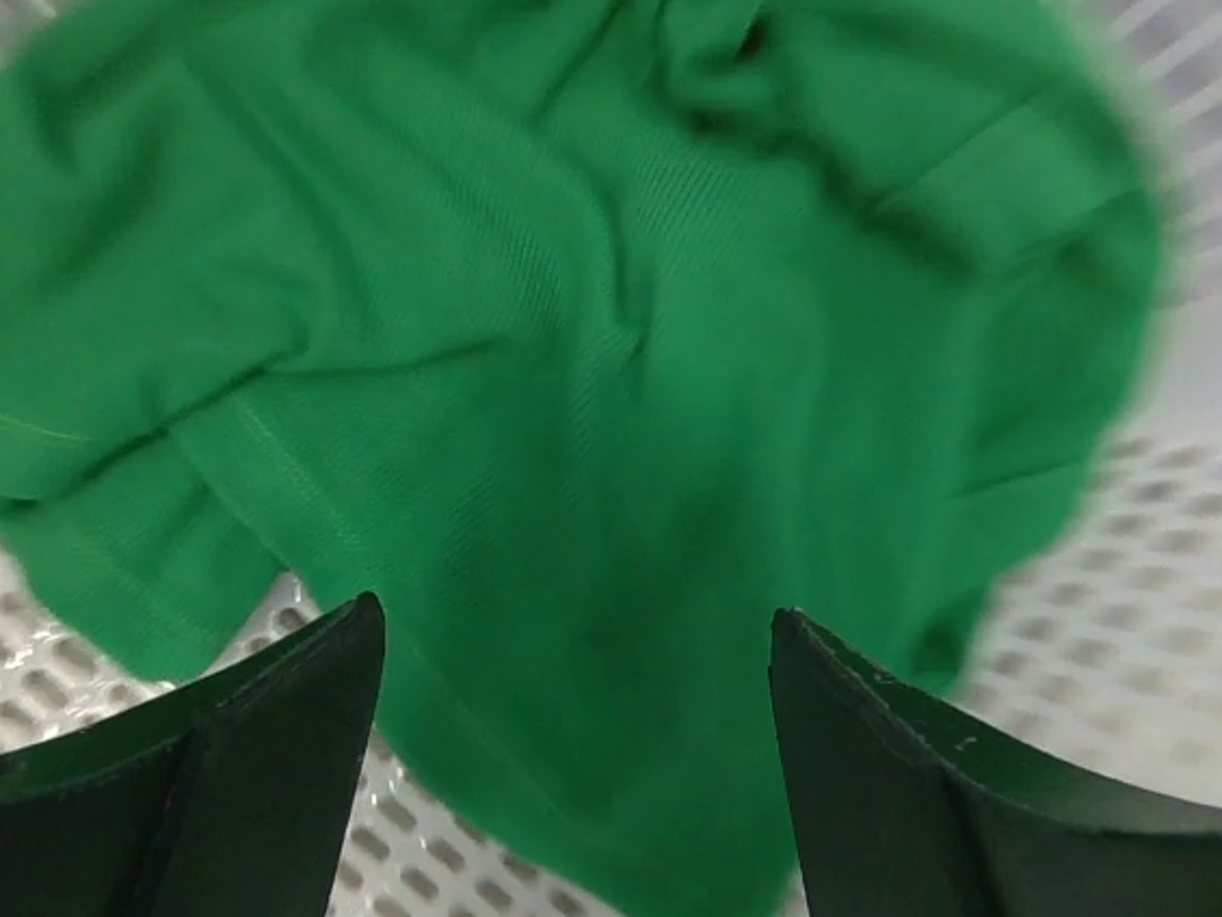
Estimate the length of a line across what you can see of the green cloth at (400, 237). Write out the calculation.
True span ≈ 21.2 cm
Edges: (34, 46), (1016, 561)
Span in the image = √((1016 − 34)² + (561 − 46)²) = 1109 px
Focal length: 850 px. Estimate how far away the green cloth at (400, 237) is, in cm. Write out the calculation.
Depth = focal length × true span / span in the image = 850 × 21.2 / 1109 = 16.2 cm
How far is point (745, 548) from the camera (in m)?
0.181
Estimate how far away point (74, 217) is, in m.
0.151
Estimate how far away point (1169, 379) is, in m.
0.189
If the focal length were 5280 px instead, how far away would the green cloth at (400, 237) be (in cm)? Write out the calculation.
Depth = focal length × true span / span in the image = 5280 × 21.2 / 1109 = 100.9 cm
